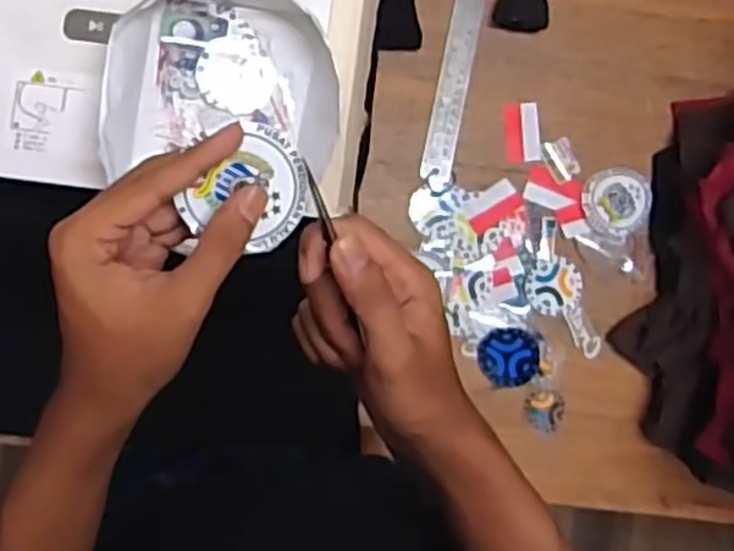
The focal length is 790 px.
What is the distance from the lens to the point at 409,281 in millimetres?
411

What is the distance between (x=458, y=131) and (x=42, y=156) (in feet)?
1.29

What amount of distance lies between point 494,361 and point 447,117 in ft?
0.77

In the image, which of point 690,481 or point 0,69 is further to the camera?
point 690,481

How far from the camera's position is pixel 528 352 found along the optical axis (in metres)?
0.77

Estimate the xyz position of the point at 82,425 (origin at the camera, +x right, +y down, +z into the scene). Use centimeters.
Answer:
(-13.3, 7.0, 36.2)

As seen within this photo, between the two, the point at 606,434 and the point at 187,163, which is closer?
the point at 187,163

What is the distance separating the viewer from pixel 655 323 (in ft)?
2.55

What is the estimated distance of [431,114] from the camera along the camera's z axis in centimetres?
77.3

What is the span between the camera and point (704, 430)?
0.73m

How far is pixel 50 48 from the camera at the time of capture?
558 mm

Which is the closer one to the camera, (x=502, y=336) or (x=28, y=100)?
(x=28, y=100)

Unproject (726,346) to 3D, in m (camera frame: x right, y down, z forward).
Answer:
(0.301, 0.058, 0.728)

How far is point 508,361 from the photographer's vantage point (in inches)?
30.27

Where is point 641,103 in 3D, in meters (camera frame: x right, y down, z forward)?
(0.258, -0.165, 0.791)

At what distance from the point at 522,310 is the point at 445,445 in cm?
37.5

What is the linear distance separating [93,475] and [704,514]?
2.070ft

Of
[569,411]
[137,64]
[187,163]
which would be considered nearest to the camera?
[187,163]

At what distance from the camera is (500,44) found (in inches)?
30.67

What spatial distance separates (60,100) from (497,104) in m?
0.42

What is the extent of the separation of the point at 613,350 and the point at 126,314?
1.828 feet

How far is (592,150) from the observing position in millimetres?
788

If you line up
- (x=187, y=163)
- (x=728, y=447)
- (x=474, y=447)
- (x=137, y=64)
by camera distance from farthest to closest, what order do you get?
(x=728, y=447)
(x=137, y=64)
(x=474, y=447)
(x=187, y=163)
